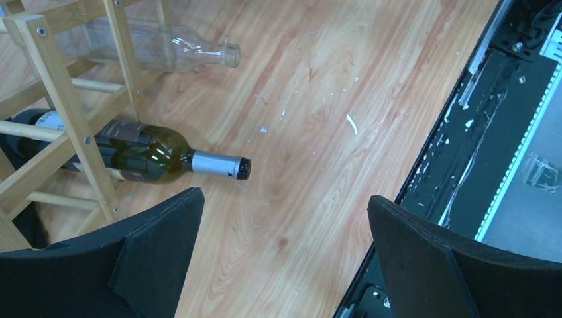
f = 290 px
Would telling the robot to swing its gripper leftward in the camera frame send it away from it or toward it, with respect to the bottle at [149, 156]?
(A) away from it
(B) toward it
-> (B) toward it
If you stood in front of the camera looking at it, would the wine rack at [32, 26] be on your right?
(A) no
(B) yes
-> (B) yes
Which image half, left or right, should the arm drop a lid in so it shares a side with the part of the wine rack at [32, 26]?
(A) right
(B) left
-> (B) left
